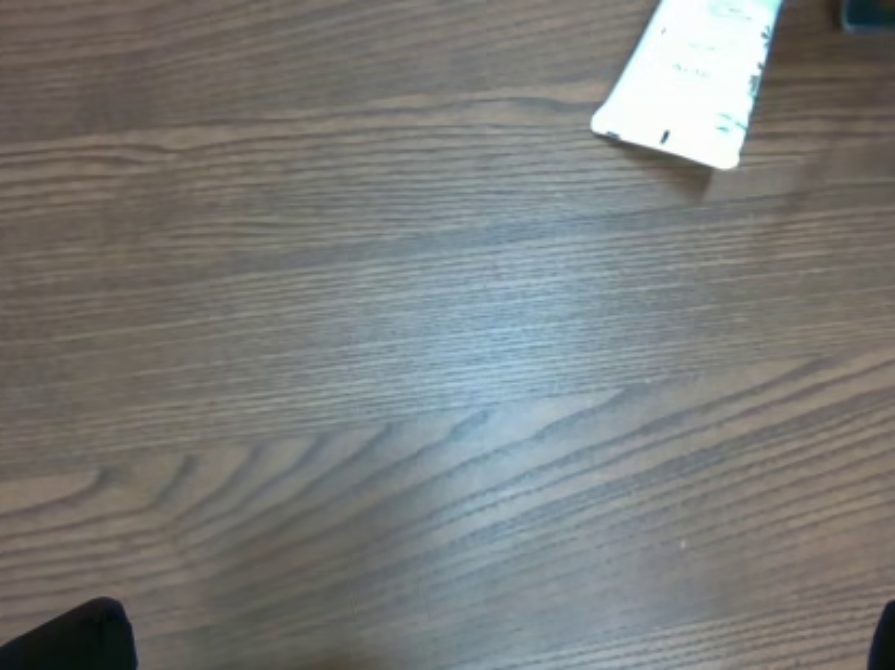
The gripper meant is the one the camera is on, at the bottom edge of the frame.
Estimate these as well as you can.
The gap between the jaw tips and the white packet at column 675, row 109 is about 33 cm.
